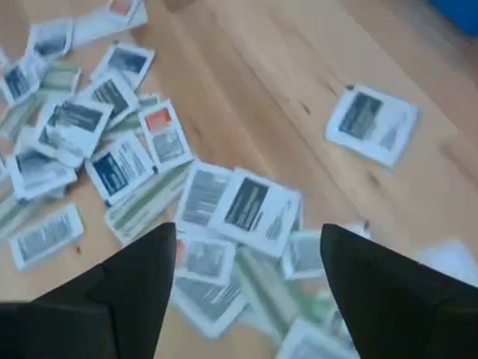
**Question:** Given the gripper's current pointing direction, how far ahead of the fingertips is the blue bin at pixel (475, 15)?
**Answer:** 6.5 in

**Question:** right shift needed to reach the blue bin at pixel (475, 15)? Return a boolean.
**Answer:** true

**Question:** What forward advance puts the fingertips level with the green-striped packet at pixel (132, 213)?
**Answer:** 5.3 in

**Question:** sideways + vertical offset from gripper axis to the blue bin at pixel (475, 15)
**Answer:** 6.9 in right / 3.4 in up

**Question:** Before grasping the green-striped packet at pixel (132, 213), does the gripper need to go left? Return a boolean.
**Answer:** true

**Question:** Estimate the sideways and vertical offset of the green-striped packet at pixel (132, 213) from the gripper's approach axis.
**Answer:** 3.1 in left / 2.3 in down

